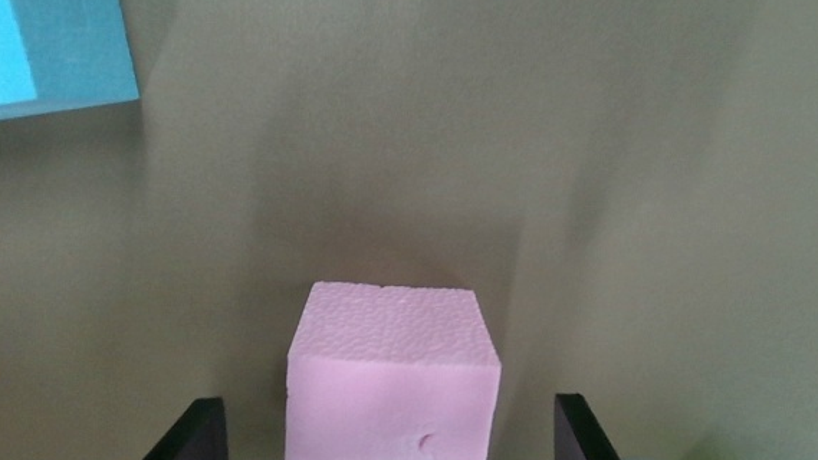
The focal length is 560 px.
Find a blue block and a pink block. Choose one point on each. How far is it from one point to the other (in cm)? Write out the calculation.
Blue block: at (45, 38), depth ≈ 14.0 cm
Pink block: at (393, 368), depth ≈ 14.9 cm
Difference across the image ≈ 12.4 cm
Depth difference = 14.9 − 14.0 = 0.9 cm
Straight-line distance = √(difference across the image² + depth difference²) = √(12.4² + 0.9²) = 12.4 cm
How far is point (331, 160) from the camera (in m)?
0.20
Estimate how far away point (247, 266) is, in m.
0.20
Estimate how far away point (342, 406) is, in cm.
15.0
